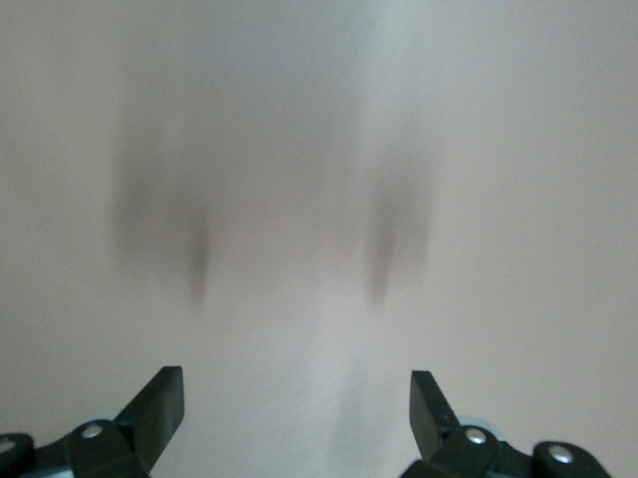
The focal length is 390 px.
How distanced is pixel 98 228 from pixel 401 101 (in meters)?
0.17

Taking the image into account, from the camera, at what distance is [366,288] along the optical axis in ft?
0.68

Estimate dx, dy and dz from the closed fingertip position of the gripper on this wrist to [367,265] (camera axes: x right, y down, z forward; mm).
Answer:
(34, -50, 43)

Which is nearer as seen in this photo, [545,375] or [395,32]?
[395,32]

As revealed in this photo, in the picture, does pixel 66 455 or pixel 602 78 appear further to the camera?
pixel 602 78

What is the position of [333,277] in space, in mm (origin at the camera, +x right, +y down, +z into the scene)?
(6, 18, 207)

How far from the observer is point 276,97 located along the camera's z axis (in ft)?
0.64

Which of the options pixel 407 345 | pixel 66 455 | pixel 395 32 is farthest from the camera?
pixel 407 345

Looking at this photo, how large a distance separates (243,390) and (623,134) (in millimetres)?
247

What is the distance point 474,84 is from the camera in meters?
0.20

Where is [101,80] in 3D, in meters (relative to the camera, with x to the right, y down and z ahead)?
(-0.109, -0.081, 0.189)

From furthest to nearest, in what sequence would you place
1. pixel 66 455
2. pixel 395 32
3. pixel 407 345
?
pixel 407 345 → pixel 395 32 → pixel 66 455

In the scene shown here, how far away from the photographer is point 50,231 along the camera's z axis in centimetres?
19.7

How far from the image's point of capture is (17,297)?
200 mm

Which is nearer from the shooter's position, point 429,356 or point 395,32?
point 395,32

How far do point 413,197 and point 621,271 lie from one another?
12.7 centimetres

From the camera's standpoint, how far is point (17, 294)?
0.20 metres

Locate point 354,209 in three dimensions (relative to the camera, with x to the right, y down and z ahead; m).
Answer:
(0.017, -0.018, 0.203)

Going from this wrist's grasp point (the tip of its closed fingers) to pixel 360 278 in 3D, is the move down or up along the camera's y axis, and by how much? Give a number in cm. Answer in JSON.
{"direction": "up", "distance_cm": 4.3}

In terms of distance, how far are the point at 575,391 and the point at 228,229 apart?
0.22 metres

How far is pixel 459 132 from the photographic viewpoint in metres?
0.20

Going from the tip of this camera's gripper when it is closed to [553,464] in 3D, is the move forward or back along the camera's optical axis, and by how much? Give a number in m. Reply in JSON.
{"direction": "back", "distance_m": 0.072}

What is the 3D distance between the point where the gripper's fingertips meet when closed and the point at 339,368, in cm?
5.4

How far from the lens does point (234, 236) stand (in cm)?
20.2

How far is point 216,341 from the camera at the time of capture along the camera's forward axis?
0.21m

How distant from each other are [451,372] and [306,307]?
9.0 centimetres

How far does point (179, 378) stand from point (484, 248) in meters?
0.16
